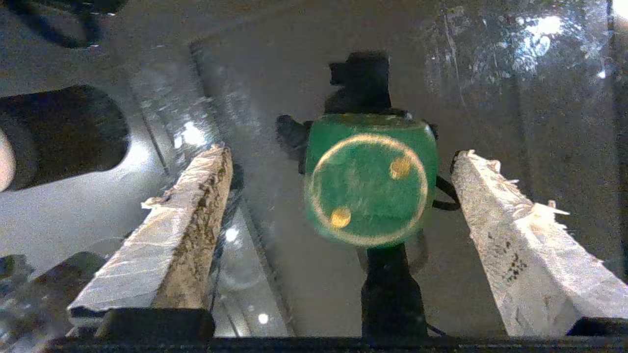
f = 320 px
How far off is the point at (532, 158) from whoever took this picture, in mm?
204 mm
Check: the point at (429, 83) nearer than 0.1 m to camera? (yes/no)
no
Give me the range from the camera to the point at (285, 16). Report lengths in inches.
7.8 in
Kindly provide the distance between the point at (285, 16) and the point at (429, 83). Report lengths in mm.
100 mm
